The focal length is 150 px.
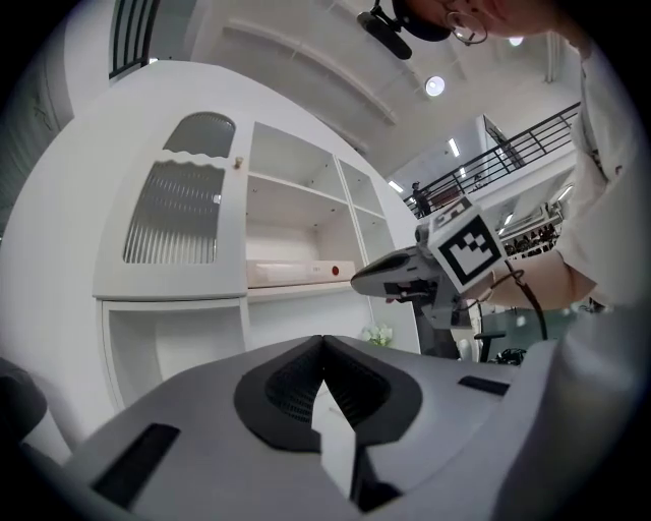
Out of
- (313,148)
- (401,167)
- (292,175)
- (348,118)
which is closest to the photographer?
(313,148)

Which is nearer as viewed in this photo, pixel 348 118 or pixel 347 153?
pixel 347 153

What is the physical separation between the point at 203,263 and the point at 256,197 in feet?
0.934

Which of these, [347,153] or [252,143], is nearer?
[252,143]

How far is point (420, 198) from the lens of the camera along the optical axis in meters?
4.900

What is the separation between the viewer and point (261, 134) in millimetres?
473

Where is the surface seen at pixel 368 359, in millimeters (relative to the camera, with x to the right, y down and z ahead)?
(23, 53, 72)

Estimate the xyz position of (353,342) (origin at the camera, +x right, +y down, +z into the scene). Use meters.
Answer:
(0.019, 0.054, 0.094)

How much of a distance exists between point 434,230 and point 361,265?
15.13 inches

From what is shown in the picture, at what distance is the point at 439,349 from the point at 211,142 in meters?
1.586

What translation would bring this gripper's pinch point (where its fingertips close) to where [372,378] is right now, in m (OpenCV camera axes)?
(0.015, 0.003, -0.048)

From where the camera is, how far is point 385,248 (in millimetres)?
747

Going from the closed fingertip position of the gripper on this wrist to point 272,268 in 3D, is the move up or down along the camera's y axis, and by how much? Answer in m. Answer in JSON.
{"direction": "up", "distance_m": 0.038}

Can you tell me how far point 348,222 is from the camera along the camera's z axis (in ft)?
1.866

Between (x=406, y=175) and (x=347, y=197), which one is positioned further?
(x=406, y=175)

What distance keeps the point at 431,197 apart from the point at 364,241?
582.0cm

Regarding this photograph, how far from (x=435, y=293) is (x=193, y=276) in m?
0.351

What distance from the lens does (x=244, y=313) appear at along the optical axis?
25.7 centimetres

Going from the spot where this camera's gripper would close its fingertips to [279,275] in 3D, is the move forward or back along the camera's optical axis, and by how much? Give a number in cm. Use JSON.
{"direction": "forward", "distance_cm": 20.7}

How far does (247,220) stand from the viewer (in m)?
0.527

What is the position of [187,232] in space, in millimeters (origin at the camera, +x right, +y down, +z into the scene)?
(-251, -52, 223)

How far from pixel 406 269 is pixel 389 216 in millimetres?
1426

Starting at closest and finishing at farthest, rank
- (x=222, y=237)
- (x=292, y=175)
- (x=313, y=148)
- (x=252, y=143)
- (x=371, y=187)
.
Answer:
1. (x=222, y=237)
2. (x=252, y=143)
3. (x=313, y=148)
4. (x=292, y=175)
5. (x=371, y=187)

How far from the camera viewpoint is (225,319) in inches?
16.03

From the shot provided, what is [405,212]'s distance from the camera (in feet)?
6.117

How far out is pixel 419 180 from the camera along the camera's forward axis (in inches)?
192.18

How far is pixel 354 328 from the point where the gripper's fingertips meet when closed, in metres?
0.688
